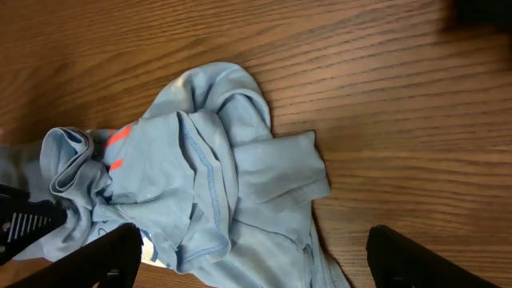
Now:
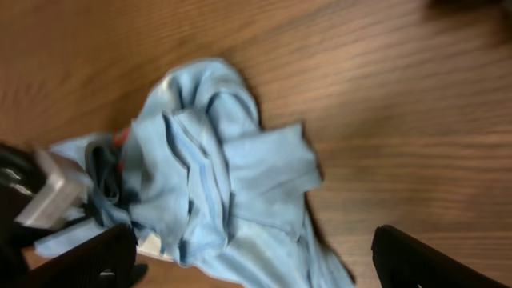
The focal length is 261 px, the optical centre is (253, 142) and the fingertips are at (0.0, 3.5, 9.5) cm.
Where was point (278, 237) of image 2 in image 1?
[283, 245]
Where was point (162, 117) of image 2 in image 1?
[176, 115]
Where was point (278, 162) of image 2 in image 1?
[289, 169]
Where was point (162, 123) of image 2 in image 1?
[175, 122]
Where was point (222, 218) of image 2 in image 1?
[227, 223]
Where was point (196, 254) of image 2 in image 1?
[193, 259]
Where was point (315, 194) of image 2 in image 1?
[321, 202]
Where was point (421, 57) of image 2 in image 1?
[433, 76]
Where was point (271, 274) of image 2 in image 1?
[272, 284]
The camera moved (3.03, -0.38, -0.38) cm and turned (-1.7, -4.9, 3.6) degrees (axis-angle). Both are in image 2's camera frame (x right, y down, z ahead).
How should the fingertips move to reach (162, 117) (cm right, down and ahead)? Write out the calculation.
Match in image 1: (176, 115)
Lens distortion: small
Without the rotation = (176, 115) rotated by (1.7, 4.9, -3.6) degrees = (198, 112)
Parallax in x = 198 - 162 = 36 px
Pixels from centre = 198 - 253 = -55 px
Depth = (focal length · move right - pixels from centre · move ahead) / parallax = (261 · 3.03 - (-55) · (-0.38)) / 36 = (790.83 - 20.9) / 36 = 769.93 / 36 = 21.4 cm
Right of the camera = (x - centre x) · depth / focal length = (162 - 253) · 21.4 / 261 = -7.5 cm
Down from the camera = (y - centre y) · depth / focal length = (117 - 142) · 21.4 / 261 = -2.0 cm
Offset = (right, down, depth) - fingertips = (-7.5, -2.0, 21.4) - (0.0, 3.5, 9.5) = (-7.5, -5.5, 11.9) cm
Would closing now pinch that exact spot? no
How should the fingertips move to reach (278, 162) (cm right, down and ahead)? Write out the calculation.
Match in image 1: (289, 169)
Lens distortion: small
Without the rotation = (289, 169) rotated by (1.7, 4.9, -3.6) degrees = (313, 159)
Parallax in x = 313 - 278 = 35 px
Pixels from centre = 313 - 253 = 60 px
Depth = (focal length · move right - pixels from centre · move ahead) / parallax = (261 · 3.03 - 60 · (-0.38)) / 35 = (790.83 - (-22.8)) / 35 = 813.63 / 35 = 23.2 cm
Right of the camera = (x - centre x) · depth / focal length = (278 - 253) · 23.2 / 261 = 2.2 cm
Down from the camera = (y - centre y) · depth / focal length = (162 - 142) · 23.2 / 261 = 1.8 cm
Offset = (right, down, depth) - fingertips = (2.2, 1.8, 23.2) - (0.0, 3.5, 9.5) = (2.2, -1.7, 13.7) cm
Would closing now pinch that exact spot? no
